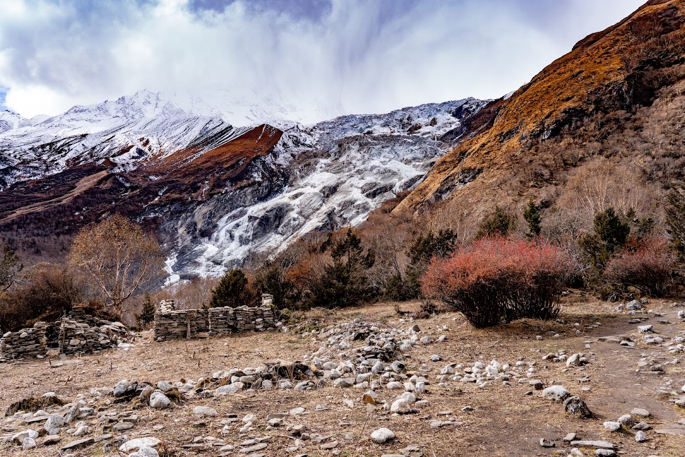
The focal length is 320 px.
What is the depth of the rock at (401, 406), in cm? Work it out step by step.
Edges: (390, 407), (410, 407)
True size ≈ 28.7 cm
Size in pixels = 410 − 390 = 20 px
Distance = focal length × true size / size in pixels = 320 × 28.7 / 20 = 459.2 cm
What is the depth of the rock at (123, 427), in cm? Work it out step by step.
Edges: (112, 427), (133, 424)
True size ≈ 26.9 cm
Size in pixels = √((133 − 112)² + (427 − 424)²) = 21 px
Distance = focal length × true size / size in pixels = 320 × 26.9 / 21 = 409.9 cm
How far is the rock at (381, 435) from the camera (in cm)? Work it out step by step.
Edges: (372, 439), (392, 431)
True size ≈ 24.3 cm
Size in pixels = √((392 − 372)² + (439 − 431)²) = 22 px
Distance = focal length × true size / size in pixels = 320 × 24.3 / 22 = 353.5 cm
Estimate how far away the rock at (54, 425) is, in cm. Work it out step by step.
Edges: (54, 413), (54, 434)
True size ≈ 27.9 cm
Size in pixels = 434 − 413 = 21 px
Distance = focal length × true size / size in pixels = 320 × 27.9 / 21 = 425.1 cm
